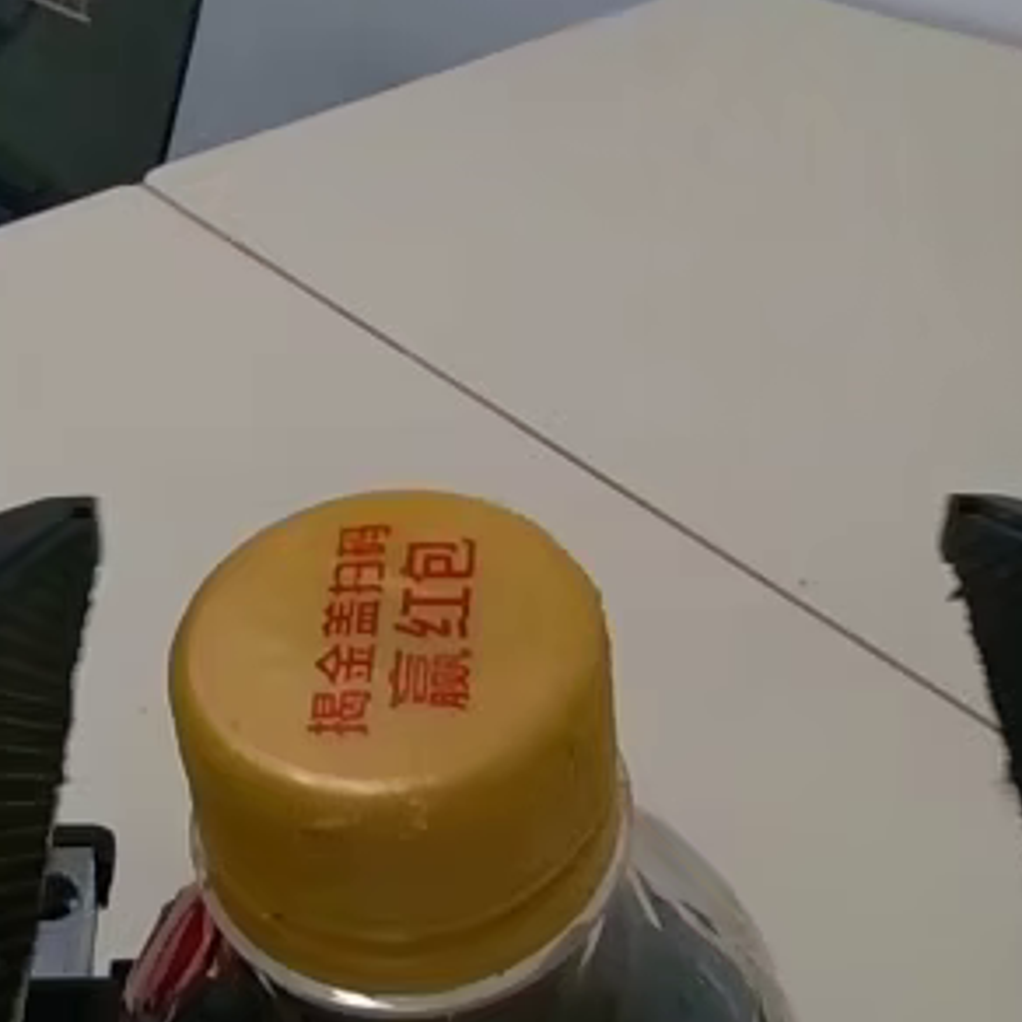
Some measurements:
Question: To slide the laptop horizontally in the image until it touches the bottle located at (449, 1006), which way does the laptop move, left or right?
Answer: right

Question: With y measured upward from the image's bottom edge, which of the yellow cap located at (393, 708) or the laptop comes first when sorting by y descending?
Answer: the laptop

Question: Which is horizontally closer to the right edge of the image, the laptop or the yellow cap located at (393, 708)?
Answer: the yellow cap

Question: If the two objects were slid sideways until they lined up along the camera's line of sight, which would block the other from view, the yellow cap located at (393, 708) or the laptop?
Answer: the yellow cap

